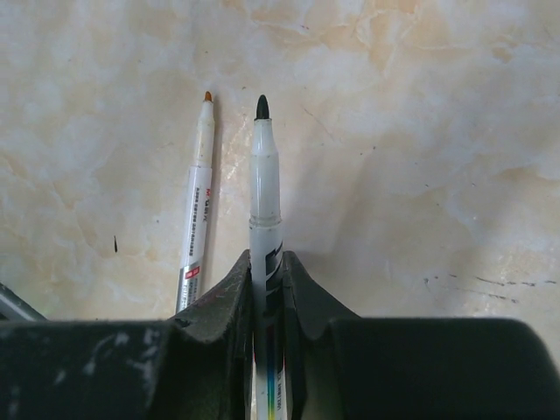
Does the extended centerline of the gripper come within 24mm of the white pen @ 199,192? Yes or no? no
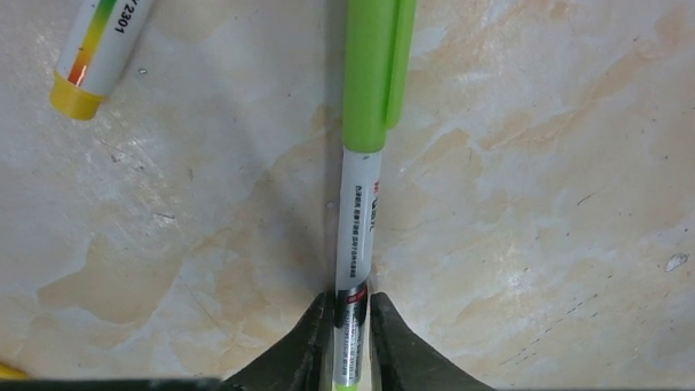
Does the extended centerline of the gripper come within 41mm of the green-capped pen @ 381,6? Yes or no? no
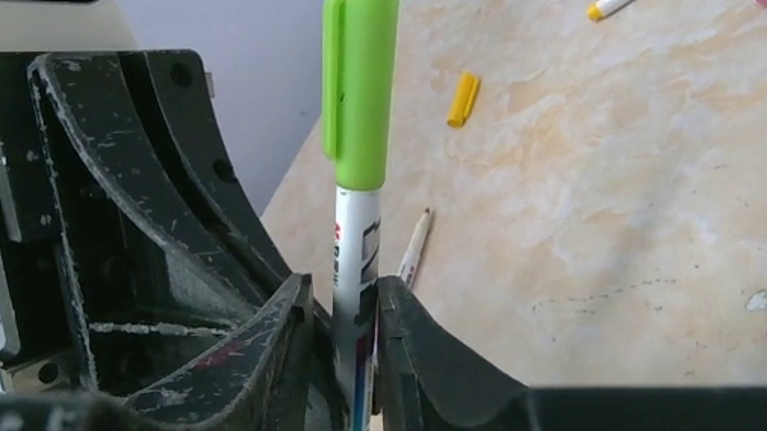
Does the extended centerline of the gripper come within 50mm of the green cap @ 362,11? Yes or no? no
